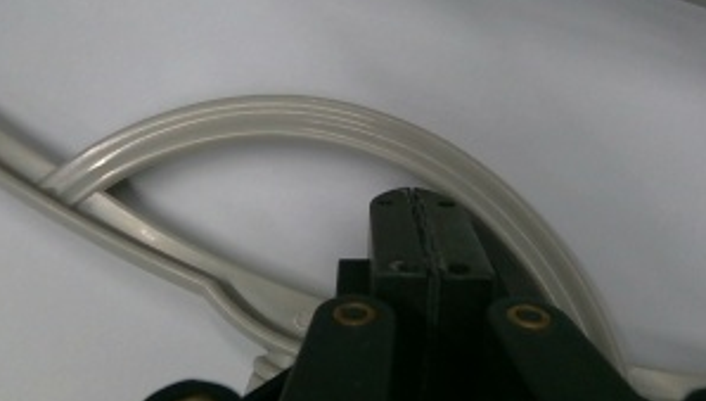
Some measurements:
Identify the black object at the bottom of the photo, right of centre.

a two-jawed gripper

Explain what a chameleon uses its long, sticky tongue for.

A chameleon uses its tongue to catch insects and other prey.

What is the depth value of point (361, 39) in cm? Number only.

12.8

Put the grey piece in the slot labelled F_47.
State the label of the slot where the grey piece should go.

F_47

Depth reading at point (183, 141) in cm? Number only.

11.9

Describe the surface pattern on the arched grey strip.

lengthwise ridges or lines

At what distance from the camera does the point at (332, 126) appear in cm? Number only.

11.5

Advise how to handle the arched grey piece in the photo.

Grip it gently across its width and avoid bending it sharply.

